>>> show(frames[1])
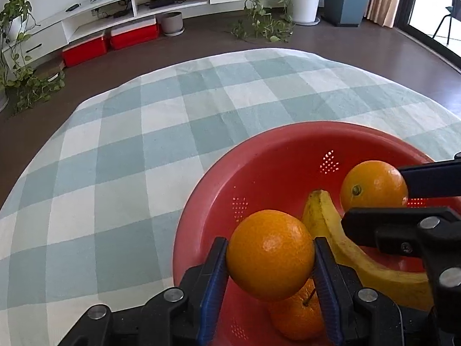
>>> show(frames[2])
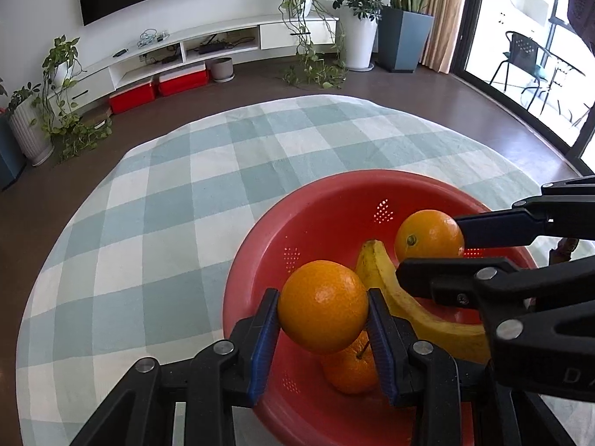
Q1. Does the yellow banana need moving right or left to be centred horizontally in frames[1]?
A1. Left

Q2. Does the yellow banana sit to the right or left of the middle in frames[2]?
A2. Right

